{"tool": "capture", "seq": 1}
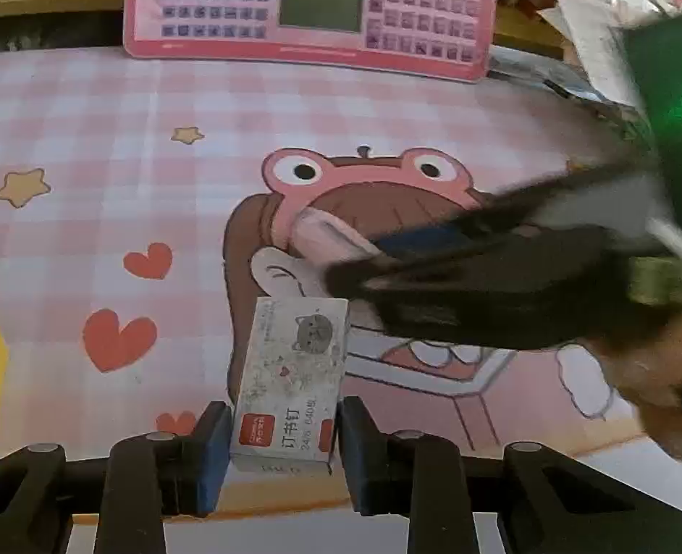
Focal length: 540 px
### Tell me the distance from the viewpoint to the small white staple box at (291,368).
It's about 15 cm away.

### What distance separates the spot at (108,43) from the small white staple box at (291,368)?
Estimated: 39 cm.

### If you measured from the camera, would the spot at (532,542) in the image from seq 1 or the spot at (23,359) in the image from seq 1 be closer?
The closer one is the spot at (532,542) in the image from seq 1.

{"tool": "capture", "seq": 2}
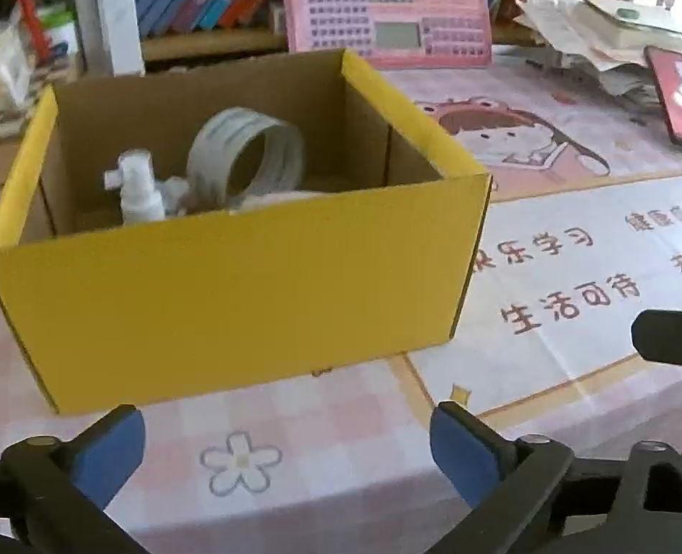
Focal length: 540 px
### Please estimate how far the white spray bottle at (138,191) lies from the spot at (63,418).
I'd say 13 cm.

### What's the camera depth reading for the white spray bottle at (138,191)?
Depth: 25 cm.

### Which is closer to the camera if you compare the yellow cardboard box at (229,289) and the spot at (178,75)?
Should be the yellow cardboard box at (229,289).

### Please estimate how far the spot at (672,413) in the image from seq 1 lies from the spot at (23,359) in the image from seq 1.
Around 25 cm, point to point.

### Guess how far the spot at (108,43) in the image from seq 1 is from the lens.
About 40 cm from the camera.

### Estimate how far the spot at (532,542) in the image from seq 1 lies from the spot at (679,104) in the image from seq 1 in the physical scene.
Somewhere around 8 cm.

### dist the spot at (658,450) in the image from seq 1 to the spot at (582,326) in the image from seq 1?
About 17 cm apart.

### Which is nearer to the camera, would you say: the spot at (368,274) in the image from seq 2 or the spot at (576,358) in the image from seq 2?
The spot at (368,274) in the image from seq 2, by the look of it.

